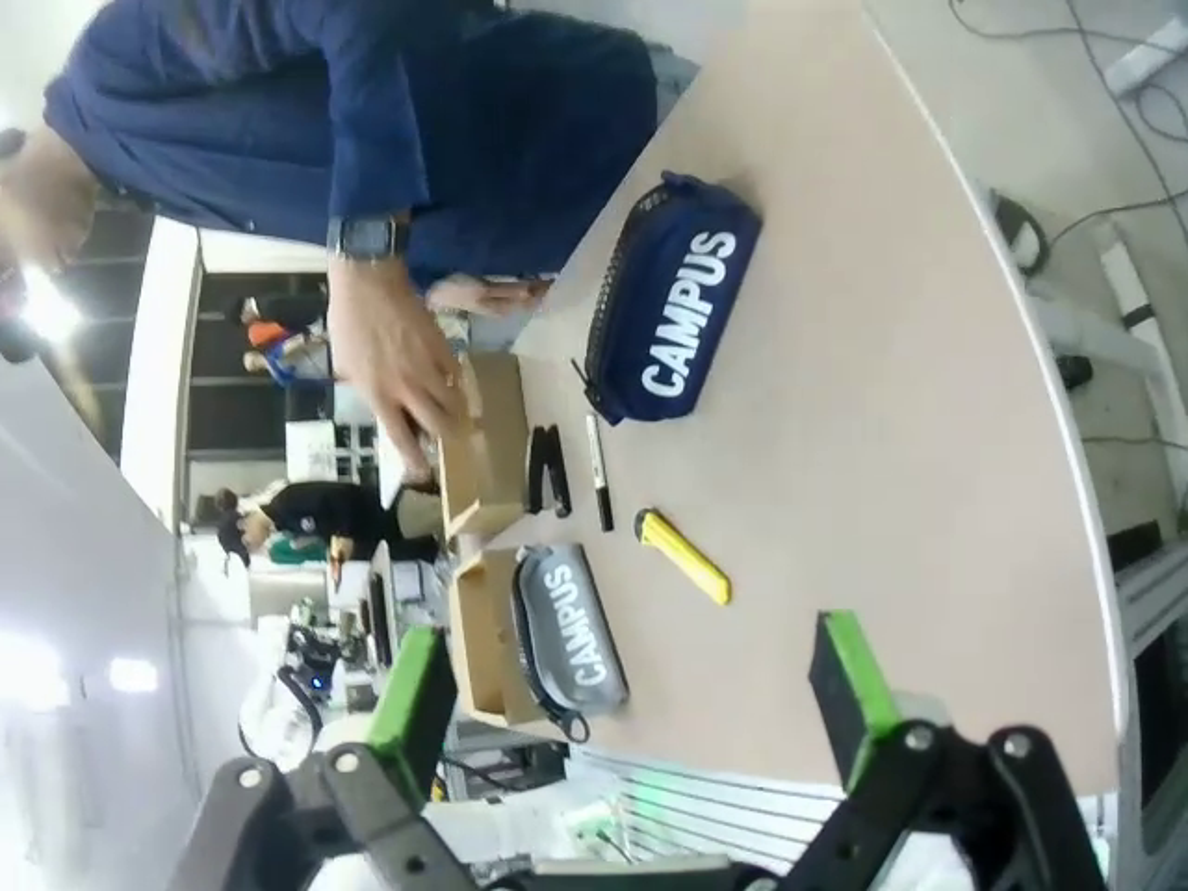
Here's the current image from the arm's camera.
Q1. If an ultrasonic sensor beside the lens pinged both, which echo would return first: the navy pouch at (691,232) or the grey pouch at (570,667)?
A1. the navy pouch

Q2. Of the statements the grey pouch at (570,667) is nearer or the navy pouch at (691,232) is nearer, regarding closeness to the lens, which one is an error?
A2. the grey pouch is nearer

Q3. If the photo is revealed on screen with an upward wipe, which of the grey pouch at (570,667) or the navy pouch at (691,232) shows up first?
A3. the grey pouch

